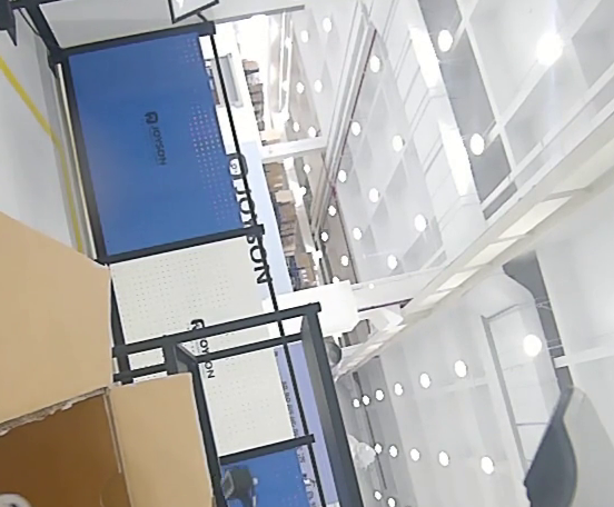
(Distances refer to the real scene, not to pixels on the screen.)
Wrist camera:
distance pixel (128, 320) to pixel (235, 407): 0.86 m
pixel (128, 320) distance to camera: 3.29 m
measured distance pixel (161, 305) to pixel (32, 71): 1.50 m
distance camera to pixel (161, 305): 3.33 m
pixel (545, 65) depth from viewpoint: 5.07 m
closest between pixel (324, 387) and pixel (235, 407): pixel (324, 387)
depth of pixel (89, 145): 3.59 m
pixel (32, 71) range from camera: 3.24 m
